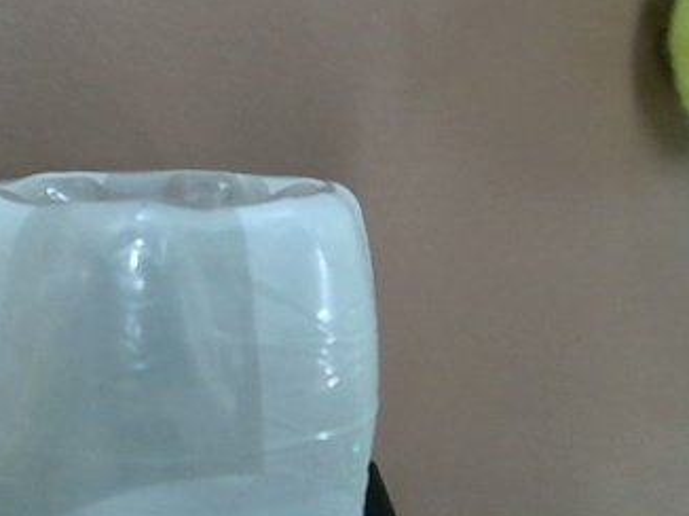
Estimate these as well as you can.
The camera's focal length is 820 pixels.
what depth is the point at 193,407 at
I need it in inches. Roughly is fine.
5
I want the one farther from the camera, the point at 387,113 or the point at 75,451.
point at 387,113
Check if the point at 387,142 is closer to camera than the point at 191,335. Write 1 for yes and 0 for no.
0
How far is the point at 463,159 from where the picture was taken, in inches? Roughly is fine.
8
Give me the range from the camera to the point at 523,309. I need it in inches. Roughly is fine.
9
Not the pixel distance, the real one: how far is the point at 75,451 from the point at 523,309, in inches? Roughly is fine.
5
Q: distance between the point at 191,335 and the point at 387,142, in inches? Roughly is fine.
4
